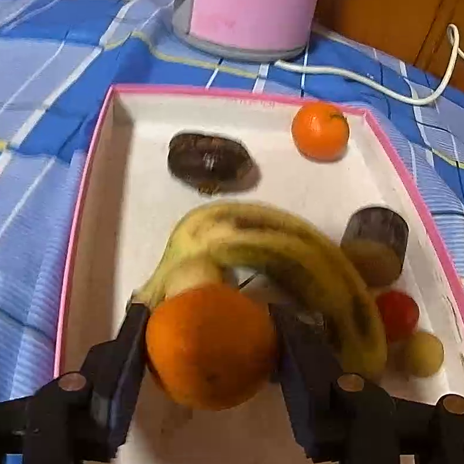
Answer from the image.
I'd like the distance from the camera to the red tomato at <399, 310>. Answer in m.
Seen from the camera, the red tomato at <399, 310> lies at a depth of 0.15 m.

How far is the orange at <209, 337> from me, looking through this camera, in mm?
Along the camera's viewing axis, the orange at <209, 337> is 94 mm out.

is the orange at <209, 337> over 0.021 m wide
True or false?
True

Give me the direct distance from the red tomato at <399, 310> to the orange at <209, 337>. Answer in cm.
Between the red tomato at <399, 310> and the orange at <209, 337>, the distance is 10 cm.

